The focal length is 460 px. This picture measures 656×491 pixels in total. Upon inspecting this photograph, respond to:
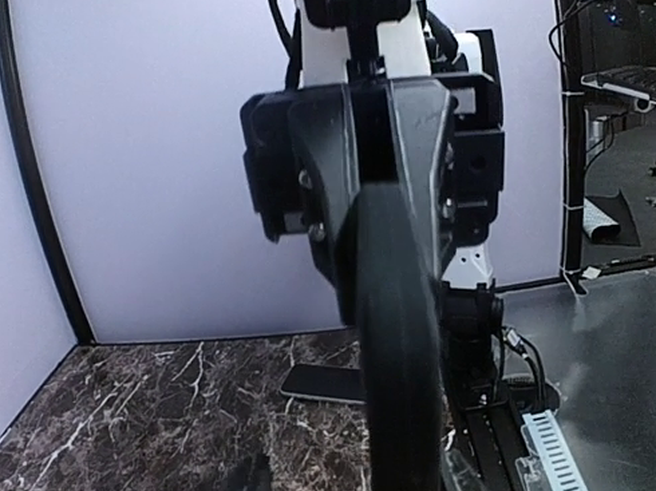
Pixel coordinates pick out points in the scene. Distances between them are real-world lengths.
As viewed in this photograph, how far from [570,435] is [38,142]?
3.336ft

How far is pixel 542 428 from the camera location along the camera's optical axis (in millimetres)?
491

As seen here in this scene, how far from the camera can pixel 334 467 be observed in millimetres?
508

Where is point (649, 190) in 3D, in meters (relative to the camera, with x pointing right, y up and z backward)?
(2.494, 0.409, -2.939)

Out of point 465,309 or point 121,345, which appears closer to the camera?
point 465,309

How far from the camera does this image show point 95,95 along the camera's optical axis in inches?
28.83

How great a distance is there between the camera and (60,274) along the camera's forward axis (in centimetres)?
85.7

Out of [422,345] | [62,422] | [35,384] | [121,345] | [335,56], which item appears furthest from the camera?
[121,345]

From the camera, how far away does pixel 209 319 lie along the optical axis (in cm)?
88.8

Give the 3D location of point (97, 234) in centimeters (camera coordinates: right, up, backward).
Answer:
(-46.1, 1.9, -83.9)

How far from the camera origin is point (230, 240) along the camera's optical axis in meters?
0.819

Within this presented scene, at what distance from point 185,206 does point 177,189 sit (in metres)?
0.035

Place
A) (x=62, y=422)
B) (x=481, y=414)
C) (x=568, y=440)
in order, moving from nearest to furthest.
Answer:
1. (x=568, y=440)
2. (x=481, y=414)
3. (x=62, y=422)

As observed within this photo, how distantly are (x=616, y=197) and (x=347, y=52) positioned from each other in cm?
347.4

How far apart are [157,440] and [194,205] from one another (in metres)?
0.411

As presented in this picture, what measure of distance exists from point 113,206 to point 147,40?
1.042 ft

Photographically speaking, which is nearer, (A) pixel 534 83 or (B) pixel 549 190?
(A) pixel 534 83

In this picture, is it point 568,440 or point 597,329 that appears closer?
point 568,440

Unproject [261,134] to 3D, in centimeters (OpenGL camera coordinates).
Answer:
(-2.5, 4.2, -17.0)

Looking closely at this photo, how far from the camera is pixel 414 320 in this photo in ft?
0.211

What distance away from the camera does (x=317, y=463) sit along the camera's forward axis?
1.700 feet

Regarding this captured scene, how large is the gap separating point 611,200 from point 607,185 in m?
0.302

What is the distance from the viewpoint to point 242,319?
2.892ft
